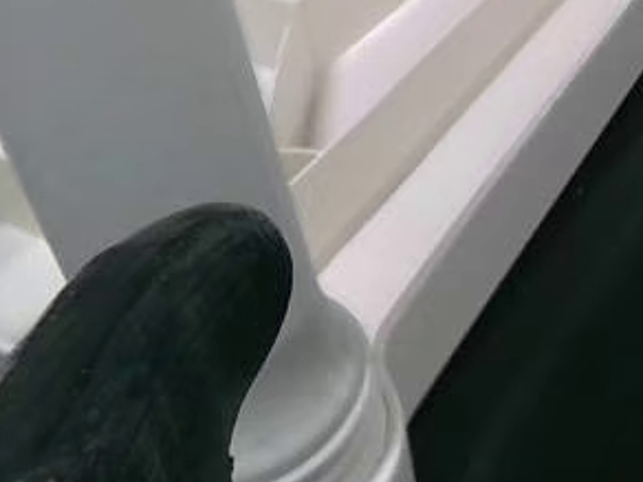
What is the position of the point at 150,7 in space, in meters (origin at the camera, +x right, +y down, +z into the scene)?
(-0.021, -0.030, 0.116)

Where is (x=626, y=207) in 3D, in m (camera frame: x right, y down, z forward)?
(0.093, -0.010, 0.262)

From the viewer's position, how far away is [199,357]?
7.9 cm

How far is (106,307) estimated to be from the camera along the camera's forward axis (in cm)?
7.6

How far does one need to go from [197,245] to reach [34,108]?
0.150ft

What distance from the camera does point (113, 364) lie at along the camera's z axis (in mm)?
71

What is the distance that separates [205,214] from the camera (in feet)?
0.306

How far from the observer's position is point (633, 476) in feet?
0.651

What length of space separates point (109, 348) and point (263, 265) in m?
0.026

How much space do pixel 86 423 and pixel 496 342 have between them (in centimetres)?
17.6

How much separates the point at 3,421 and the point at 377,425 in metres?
0.119

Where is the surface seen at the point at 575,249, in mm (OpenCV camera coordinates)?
(73, 3, 251)

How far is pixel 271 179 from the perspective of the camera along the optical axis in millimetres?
136

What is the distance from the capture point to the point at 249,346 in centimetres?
9.2

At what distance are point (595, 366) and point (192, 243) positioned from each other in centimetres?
16.0

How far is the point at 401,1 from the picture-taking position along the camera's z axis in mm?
374

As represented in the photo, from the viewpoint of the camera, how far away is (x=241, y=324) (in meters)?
0.089

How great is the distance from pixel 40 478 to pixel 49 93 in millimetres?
68
